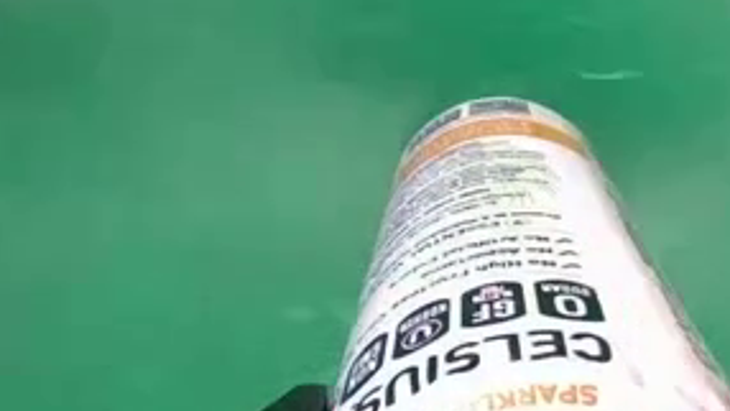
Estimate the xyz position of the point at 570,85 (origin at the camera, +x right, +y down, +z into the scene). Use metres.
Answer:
(0.056, -0.032, 0.224)

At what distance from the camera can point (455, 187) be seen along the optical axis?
136 mm

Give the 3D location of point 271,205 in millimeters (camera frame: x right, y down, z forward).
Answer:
(-26, 1, 251)

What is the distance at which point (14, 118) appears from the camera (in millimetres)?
263

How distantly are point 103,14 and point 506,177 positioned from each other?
154 millimetres

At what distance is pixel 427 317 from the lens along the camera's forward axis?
0.097 meters

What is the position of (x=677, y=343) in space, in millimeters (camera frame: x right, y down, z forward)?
(36, 16, 91)

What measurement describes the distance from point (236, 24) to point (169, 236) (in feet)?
0.219

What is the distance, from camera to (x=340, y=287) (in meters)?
0.254

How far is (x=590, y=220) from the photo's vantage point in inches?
4.77

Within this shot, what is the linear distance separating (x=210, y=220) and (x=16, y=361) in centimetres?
8.8

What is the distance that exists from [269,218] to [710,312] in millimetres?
133

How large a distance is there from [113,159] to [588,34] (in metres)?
0.142

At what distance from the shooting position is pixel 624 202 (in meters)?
0.228

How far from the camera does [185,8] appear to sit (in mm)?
242

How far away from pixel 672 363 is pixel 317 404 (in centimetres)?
4.1

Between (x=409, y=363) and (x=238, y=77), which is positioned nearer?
(x=409, y=363)

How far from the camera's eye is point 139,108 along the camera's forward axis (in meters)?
0.253

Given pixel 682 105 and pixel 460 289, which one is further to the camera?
pixel 682 105

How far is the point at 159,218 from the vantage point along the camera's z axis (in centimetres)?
26.1
